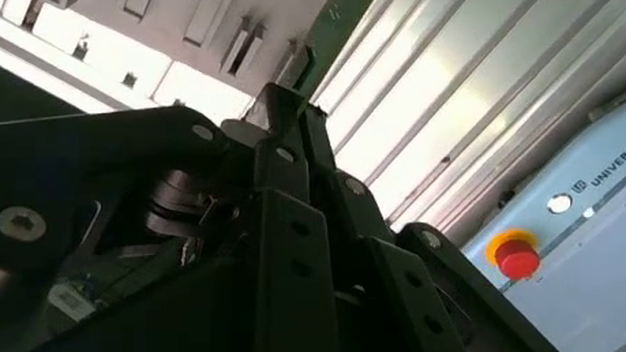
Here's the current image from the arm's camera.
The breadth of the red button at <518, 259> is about 3 centimeters.
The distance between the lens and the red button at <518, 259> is 39 centimeters.
